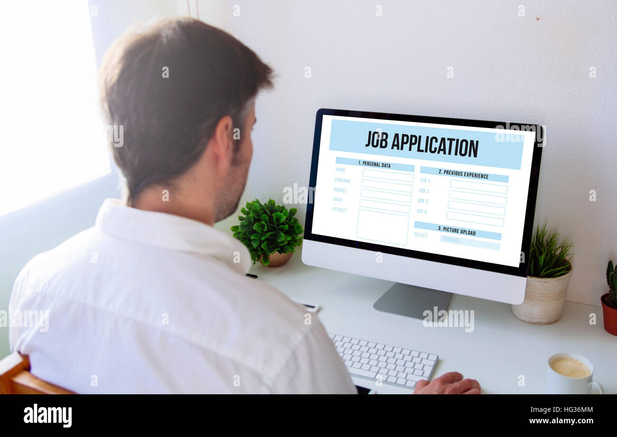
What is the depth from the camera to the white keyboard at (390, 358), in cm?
109.8
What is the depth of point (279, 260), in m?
1.538
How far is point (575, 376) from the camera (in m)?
0.949
